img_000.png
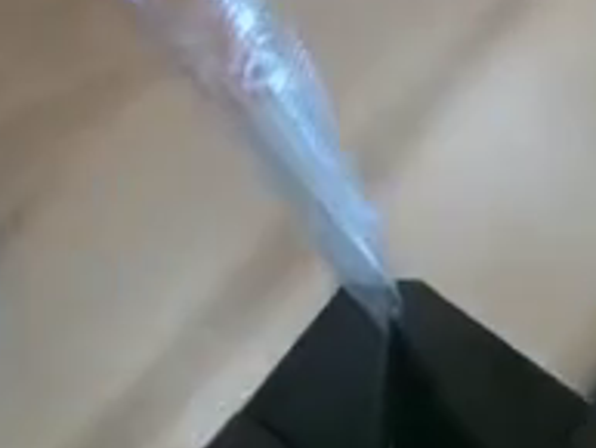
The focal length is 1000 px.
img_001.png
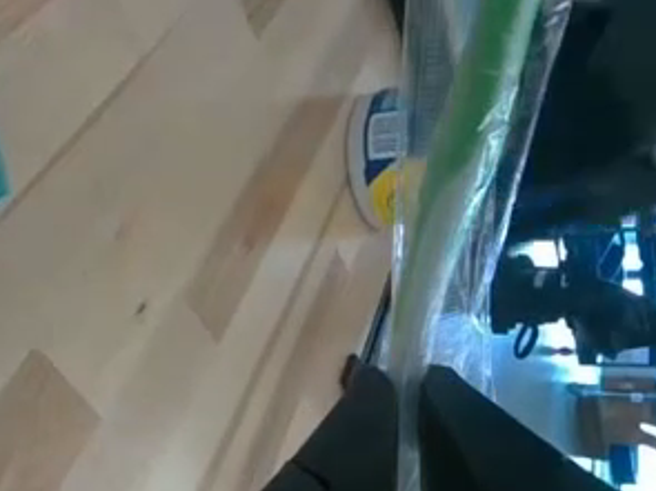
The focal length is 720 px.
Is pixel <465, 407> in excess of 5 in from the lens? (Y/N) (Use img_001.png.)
N
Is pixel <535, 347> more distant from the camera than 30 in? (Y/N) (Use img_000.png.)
N
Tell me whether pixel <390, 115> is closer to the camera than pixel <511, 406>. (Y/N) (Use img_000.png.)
N
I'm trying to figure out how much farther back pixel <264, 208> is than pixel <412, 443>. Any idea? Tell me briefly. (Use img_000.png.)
Roughly 4.3 in.
